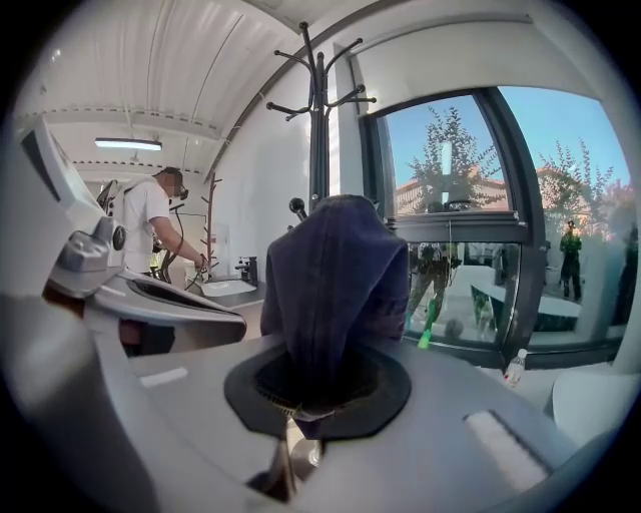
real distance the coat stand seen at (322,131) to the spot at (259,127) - 134.9 centimeters
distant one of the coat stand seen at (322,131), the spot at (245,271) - the spot at (245,271)
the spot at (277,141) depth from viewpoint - 89.3 centimeters
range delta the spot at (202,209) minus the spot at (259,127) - 161.5 centimeters
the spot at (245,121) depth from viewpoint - 144.2 centimeters
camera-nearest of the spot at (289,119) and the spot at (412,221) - the spot at (289,119)
